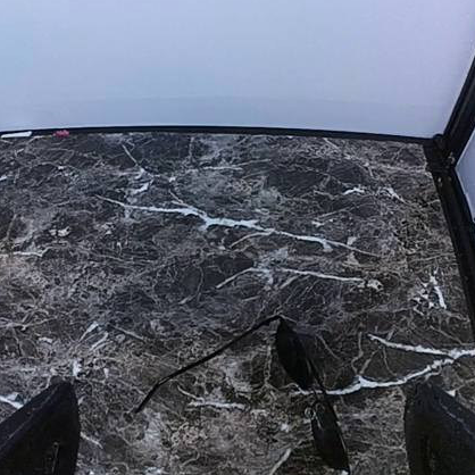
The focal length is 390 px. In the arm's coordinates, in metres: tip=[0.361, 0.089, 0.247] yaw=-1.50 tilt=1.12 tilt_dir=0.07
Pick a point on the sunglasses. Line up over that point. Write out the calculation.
Sunglasses: at (303, 382)
Where the gripper would land: (242, 455)
Error right in the image ~ 0.055 m
Error up in the image ~ 0.063 m
Image right, in the arm's axes = (cos(yaw), sin(yaw)) = (cos(-1.50), sin(-1.50)) = (0.071, -0.997)
Image up, in the arm's axes = (-sin(yaw), cos(yaw)) = (0.997, 0.071)
Move = error right * image right + error up * image up = 0.055 * (0.071, -0.997) + 0.063 * (0.997, 0.071) = (0.067, -0.050) m
Goal = tip + move = (0.361, 0.089) + (0.067, -0.050) = (0.428, 0.039) m
Distance to move = sqrt(0.067**2 + (-0.050)**2) = 0.084 m
Already lined up (within 0.02 m)? 0.084 >= 0.02, so no
